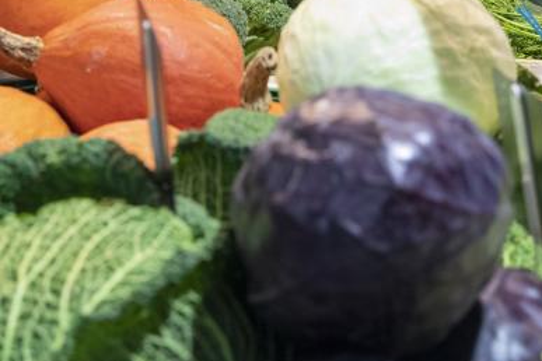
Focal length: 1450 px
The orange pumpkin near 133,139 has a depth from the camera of 1.184 meters.
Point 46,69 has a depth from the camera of 1.378 meters.
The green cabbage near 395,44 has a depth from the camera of 1.167 meters.
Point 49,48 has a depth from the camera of 1.382 meters.
